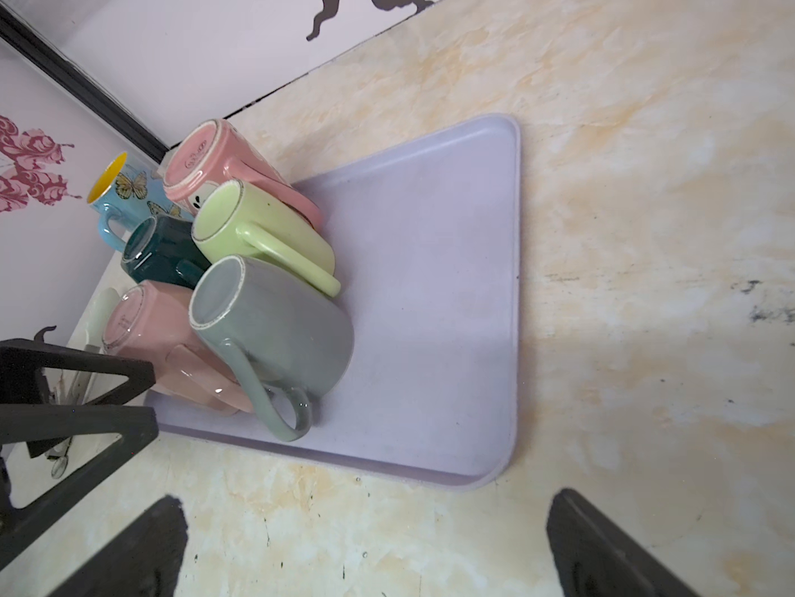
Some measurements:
- If the pink ceramic mug at <147, 331> and the grey ceramic mug at <281, 335> were packed in a box in reverse order from how the photo shows them, which side would the grey ceramic mug at <281, 335> be on, right or left?
- left
- If a radar at the camera scanned the scene, which of the blue butterfly mug at <128, 197> or the grey ceramic mug at <281, 335> would give the longer echo delay?
- the blue butterfly mug
- If the robot kept only the left half of the image, would the pale green mug at <244, 223> still be visible?
- yes
- Rotate the picture 90 degrees clockwise. Does the grey ceramic mug at <281, 335> end up above or below the pink ceramic mug at <147, 331>?
- below
- Suppose someone pokes the blue butterfly mug at <128, 197> so it slides left in the picture; does it go away from the centre or toward the centre of the frame?
- away from the centre
